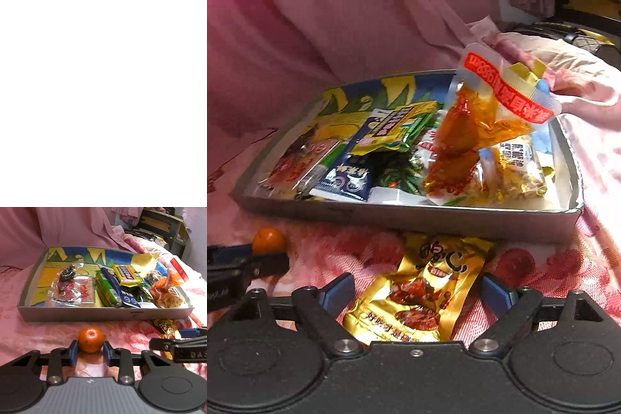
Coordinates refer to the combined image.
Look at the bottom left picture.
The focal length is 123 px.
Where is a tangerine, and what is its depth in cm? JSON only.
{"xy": [91, 339], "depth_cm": 13.3}
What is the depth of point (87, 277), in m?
0.234
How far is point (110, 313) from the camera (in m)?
0.179
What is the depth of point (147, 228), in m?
0.646
